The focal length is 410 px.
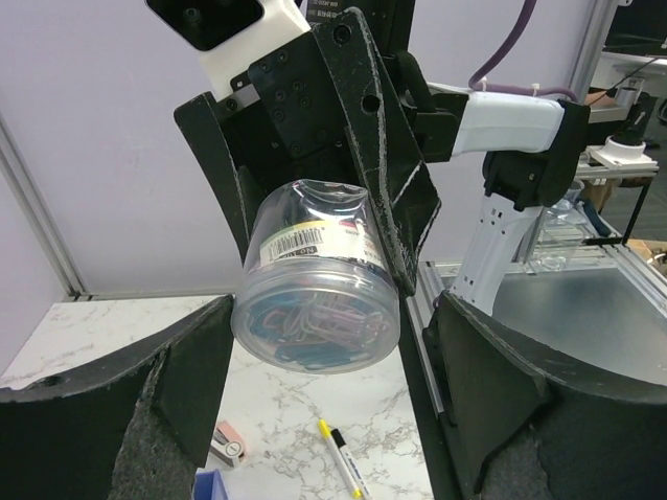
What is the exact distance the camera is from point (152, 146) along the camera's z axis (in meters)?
0.759

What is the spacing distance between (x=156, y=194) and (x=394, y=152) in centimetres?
73.4

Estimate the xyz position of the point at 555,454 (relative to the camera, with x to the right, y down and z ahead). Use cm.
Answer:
(3.7, 3.4, 6.7)

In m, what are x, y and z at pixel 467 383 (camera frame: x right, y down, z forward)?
(0.037, 0.037, 0.113)

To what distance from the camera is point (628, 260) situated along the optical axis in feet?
3.129

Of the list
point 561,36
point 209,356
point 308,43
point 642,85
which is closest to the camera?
point 209,356

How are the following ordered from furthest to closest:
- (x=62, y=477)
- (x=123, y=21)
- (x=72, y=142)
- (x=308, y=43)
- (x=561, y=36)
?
(x=72, y=142)
(x=561, y=36)
(x=123, y=21)
(x=308, y=43)
(x=62, y=477)

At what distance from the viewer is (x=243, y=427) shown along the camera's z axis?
2.077ft

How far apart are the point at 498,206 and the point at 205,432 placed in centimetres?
48.5

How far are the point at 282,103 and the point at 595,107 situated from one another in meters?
0.964

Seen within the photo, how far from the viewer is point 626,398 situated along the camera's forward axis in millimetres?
55

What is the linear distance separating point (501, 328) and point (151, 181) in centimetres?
81.3

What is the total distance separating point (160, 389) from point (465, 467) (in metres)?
0.605

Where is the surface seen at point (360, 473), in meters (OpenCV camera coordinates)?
(0.038, 0.315, 0.574)

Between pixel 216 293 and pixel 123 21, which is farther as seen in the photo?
pixel 216 293

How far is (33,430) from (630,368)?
0.888 m

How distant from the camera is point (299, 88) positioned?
7.82 inches

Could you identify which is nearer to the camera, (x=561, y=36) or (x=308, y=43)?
(x=308, y=43)

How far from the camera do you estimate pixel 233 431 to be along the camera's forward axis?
1.996 feet

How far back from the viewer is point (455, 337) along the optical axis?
0.409 ft

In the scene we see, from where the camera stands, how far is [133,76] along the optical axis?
68.8 cm

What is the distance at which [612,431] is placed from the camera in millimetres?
53

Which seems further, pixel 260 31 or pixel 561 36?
pixel 561 36
